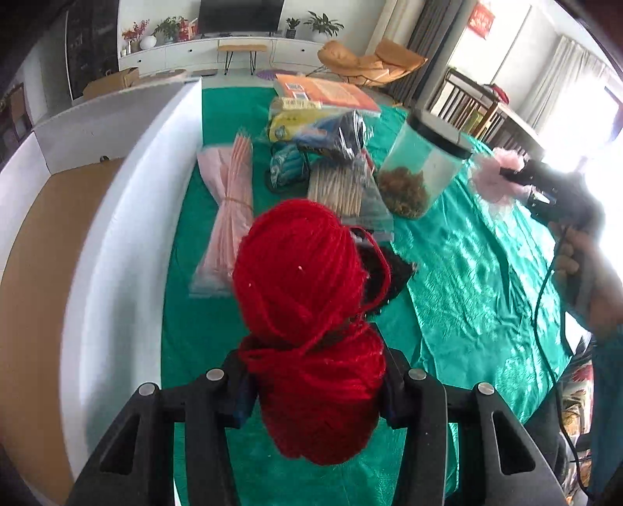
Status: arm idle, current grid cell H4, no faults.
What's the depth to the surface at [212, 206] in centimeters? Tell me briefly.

That's 24.6 centimeters.

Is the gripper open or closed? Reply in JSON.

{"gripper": "open"}

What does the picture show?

A black gripper is at a bundle of red yarn above a table with a shiny green cover, craft supplies and a white box, in a bright living room.

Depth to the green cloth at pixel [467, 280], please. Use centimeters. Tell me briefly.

The depth is 27.8 centimeters.

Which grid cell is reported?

The reported grid cell is H4.

